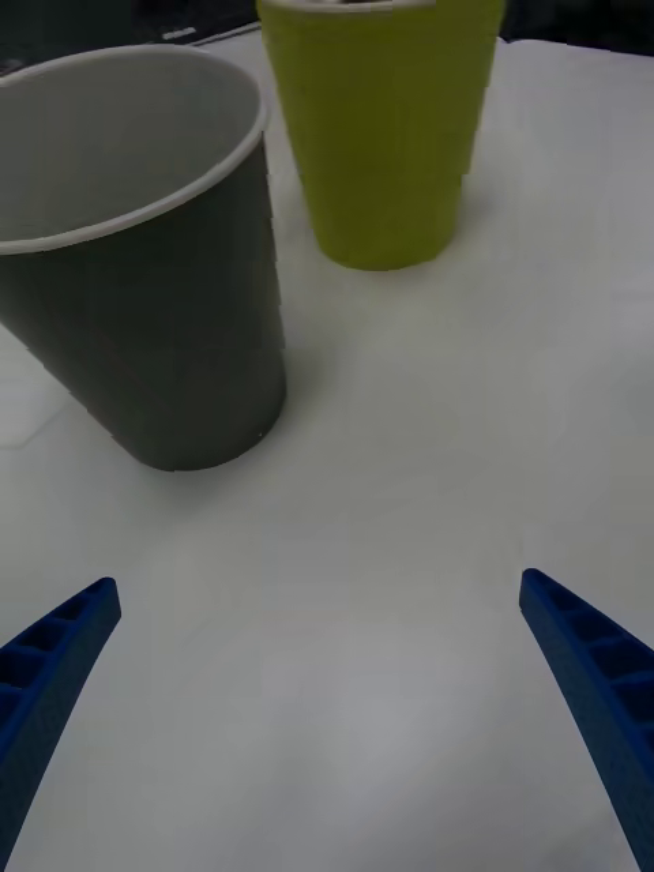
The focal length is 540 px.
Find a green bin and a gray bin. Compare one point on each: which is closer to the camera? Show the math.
Green bin: at (380, 130), depth: about 41.7 cm
Gray bin: at (143, 273), depth: about 25.7 cm
Compare the depths: 25.7 < 41.7
Answer: gray bin
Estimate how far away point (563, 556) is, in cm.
36.3
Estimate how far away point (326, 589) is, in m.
0.36
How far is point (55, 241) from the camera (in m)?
0.22
